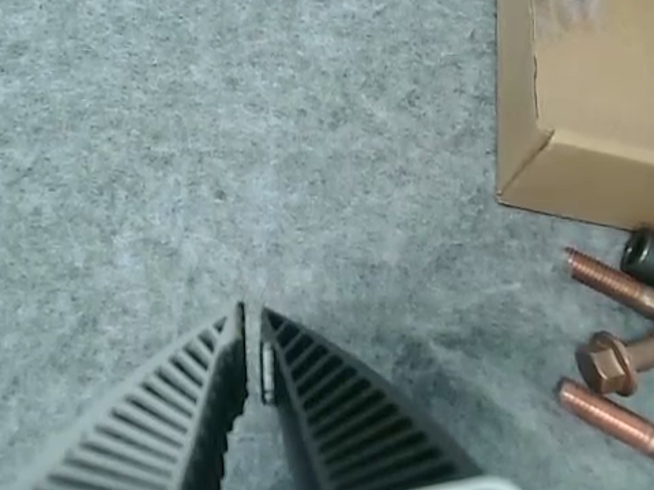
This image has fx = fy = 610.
camera range to the spot at pixel (474, 66) (mm): 258
the spot at pixel (571, 155) z distance from camera (mm): 185
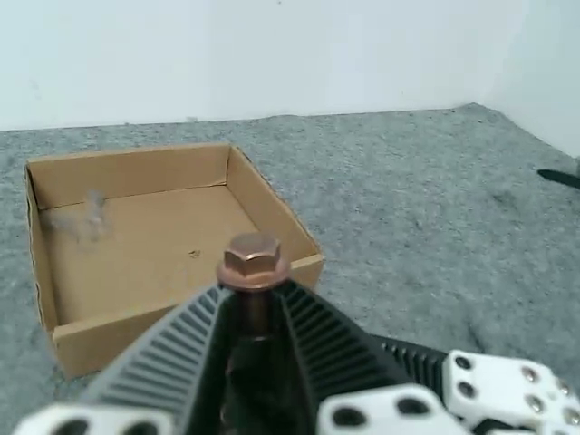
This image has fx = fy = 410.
camera range to the spot at pixel (396, 82) (mm): 561
the spot at pixel (158, 86) z distance from camera (mm): 419
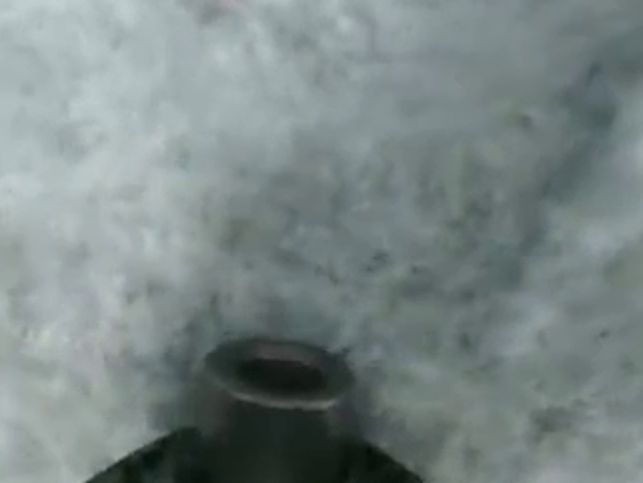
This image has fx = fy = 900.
camera range to the spot at pixel (111, 457) (mm): 119
the spot at pixel (551, 167) z distance from camera (mm): 109
